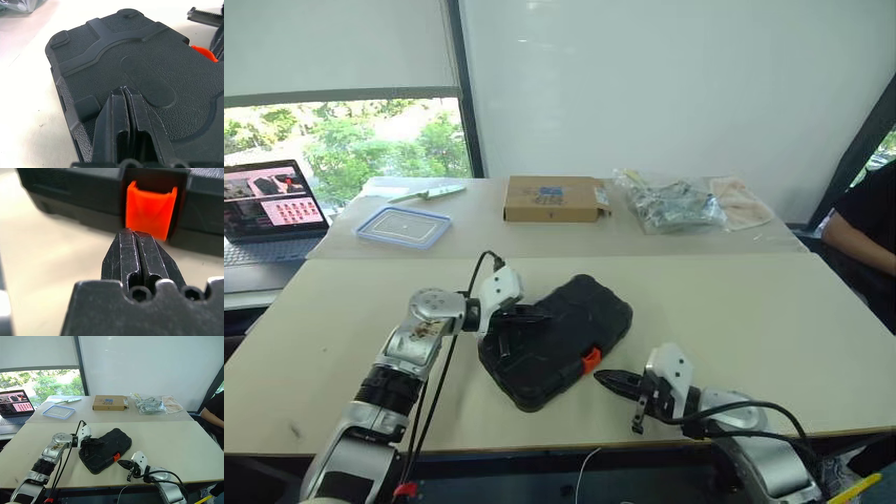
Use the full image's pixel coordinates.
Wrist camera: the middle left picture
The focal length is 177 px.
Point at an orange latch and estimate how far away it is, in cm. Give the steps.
Pixel: (151, 211)
Edge pixels: (125, 204), (172, 214)
Span in pixels = √((172 − 125)² + (214 − 204)²) = 48 px
True span ≈ 2.9 cm
Depth = focal length × true span ÷ span in pixels = 177 × 2.9 ÷ 48 = 10.7 cm
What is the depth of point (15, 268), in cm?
13.1
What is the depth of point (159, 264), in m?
0.066
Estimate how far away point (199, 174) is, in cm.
9.6
